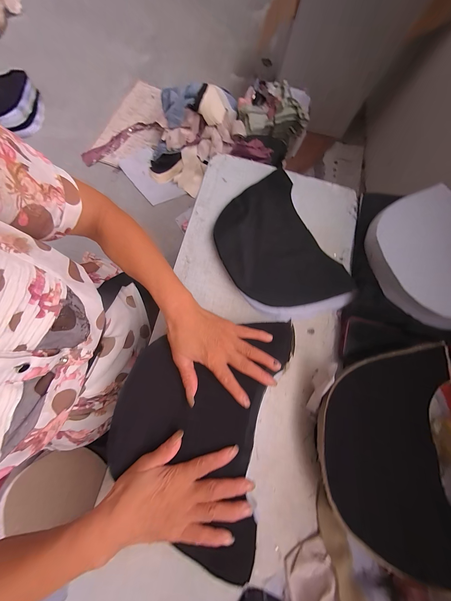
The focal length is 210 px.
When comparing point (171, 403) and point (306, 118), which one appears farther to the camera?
point (306, 118)

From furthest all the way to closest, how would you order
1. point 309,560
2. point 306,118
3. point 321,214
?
1. point 306,118
2. point 321,214
3. point 309,560

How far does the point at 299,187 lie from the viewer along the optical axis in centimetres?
45.5

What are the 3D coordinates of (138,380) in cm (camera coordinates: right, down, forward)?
(-12.2, 11.2, 29.6)

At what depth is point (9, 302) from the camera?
0.563 feet

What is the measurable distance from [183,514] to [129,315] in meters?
0.292

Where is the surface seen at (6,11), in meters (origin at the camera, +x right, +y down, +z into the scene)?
(-1.005, -1.322, 0.970)

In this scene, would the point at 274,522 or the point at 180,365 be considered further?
the point at 274,522

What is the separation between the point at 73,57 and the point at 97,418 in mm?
2009

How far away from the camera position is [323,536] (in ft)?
0.994

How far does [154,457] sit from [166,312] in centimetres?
17.3

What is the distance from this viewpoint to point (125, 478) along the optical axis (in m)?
0.244

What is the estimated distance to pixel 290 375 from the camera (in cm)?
36.2

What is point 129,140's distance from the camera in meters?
0.951

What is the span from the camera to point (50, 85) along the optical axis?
1.205 metres

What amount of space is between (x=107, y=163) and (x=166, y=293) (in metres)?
0.941

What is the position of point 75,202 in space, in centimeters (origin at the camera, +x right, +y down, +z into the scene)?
(-17.3, -11.2, 24.4)

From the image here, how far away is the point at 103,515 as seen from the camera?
22.6 cm

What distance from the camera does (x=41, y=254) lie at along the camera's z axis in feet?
0.706

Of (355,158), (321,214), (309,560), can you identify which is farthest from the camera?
(355,158)

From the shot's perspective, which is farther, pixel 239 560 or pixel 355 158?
pixel 355 158

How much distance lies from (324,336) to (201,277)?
0.249m

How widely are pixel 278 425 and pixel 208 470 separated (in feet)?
0.461
